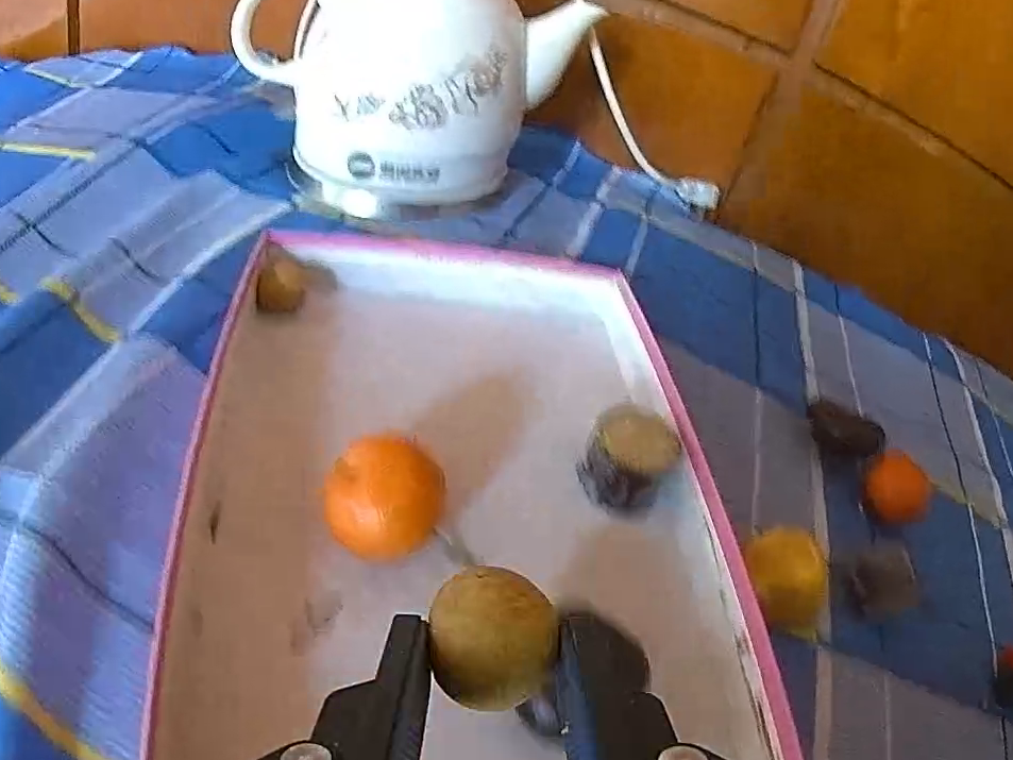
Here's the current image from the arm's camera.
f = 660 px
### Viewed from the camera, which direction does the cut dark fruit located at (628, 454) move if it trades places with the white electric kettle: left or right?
left

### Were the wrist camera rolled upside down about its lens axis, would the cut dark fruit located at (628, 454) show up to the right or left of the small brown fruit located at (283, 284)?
left

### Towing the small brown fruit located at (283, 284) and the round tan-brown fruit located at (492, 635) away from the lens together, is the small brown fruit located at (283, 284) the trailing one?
no

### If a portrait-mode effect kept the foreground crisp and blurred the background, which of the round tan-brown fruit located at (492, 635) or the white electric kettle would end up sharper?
the round tan-brown fruit

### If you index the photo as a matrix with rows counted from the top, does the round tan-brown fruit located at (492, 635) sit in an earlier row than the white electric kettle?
no

